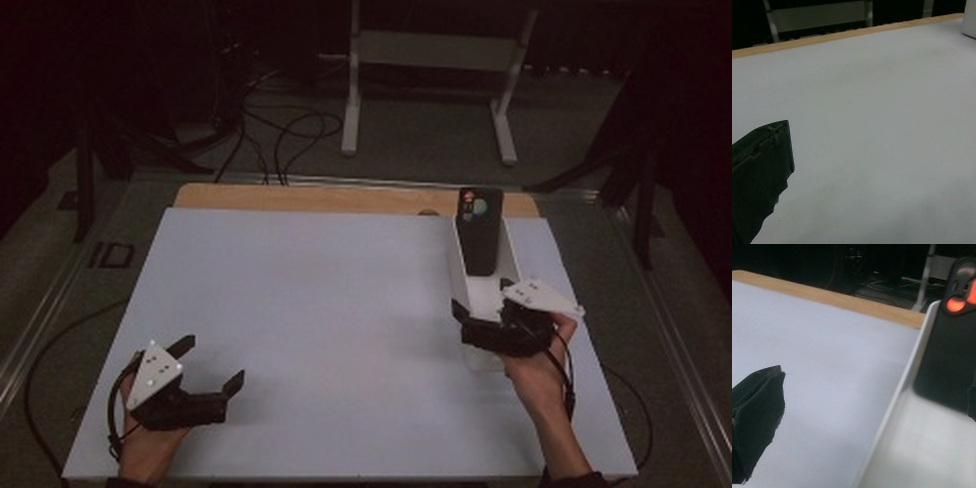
distance from camera to the point at (913,121) (inches) ... 9.5
distance from camera to the point at (872,142) (inches) ... 8.6
distance from camera to the point at (832,181) (inches) ... 7.4
distance from camera to the point at (969,177) (inches) ... 7.1
distance from camera to the point at (859,151) (inches) ... 8.3
distance from camera to the point at (854,171) (inches) ... 7.6
